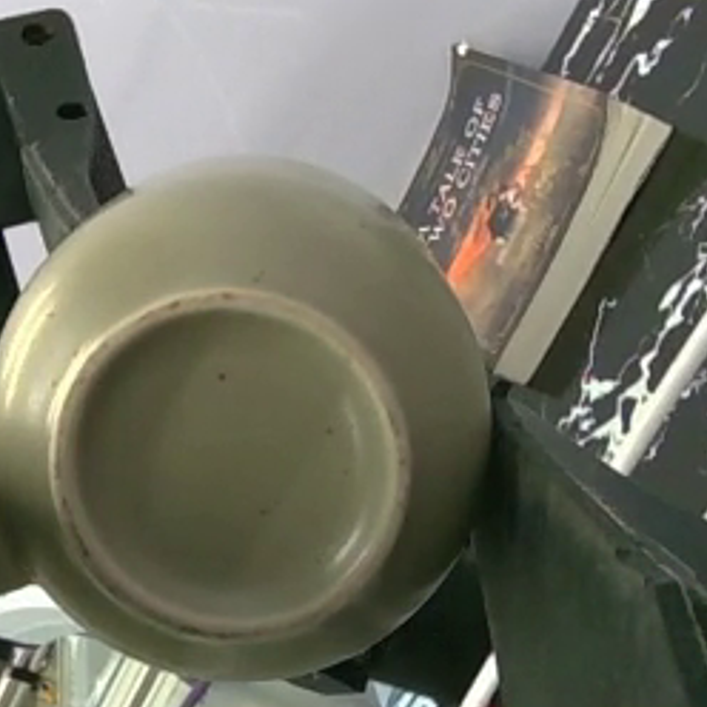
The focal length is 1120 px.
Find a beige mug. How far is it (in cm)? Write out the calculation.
Location: (229, 457)
Edge pixels: (102, 639), (380, 204)
Size in pixels = √((380 − 102)² + (639 − 204)²) = 516 px
Real size ≈ 5.9 cm
Distance = focal length × real size ÷ size in pixels = 1120 × 5.9 ÷ 516 = 12.8 cm
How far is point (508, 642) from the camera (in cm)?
12.4
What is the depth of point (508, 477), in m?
0.125
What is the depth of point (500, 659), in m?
0.129
